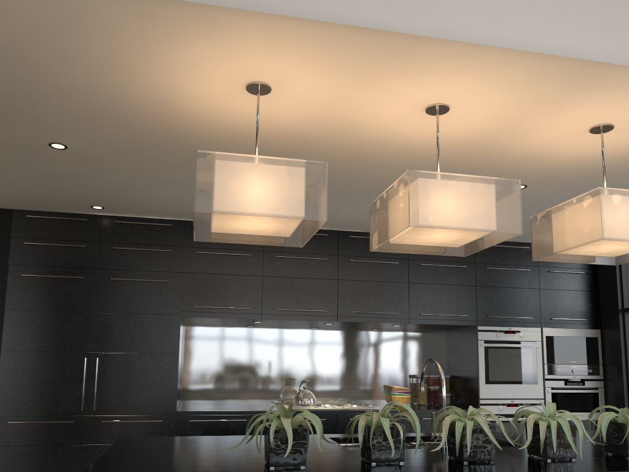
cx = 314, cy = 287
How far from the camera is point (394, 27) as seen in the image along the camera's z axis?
2.11 metres

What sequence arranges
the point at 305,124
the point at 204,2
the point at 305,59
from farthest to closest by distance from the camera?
the point at 305,124, the point at 305,59, the point at 204,2

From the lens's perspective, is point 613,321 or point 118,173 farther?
point 613,321

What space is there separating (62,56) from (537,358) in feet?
16.1

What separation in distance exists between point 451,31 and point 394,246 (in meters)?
1.08

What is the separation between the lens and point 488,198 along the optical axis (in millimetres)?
2418

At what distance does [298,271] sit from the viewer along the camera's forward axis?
16.7 ft

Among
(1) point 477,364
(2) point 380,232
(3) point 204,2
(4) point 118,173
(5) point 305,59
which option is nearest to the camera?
(3) point 204,2

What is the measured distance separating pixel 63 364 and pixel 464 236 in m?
3.54

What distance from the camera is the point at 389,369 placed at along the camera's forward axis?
5860 millimetres

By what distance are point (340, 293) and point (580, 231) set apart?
2713 millimetres

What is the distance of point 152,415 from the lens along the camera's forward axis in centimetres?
464

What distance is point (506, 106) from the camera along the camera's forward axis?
8.85 ft

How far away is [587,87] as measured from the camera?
2.51m

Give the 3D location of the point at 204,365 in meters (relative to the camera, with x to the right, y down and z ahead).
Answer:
(-1.11, 0.78, 5.46)

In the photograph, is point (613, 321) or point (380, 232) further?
point (613, 321)

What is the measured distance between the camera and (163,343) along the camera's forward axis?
15.5 feet

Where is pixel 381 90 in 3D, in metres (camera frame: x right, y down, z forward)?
(0.32, -0.93, 2.55)

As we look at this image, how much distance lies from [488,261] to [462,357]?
103 cm

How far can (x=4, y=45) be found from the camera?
7.32 feet

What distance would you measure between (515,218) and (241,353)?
366 cm

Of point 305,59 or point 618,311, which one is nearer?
point 305,59

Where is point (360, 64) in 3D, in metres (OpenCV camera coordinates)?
(0.20, -0.96, 2.34)
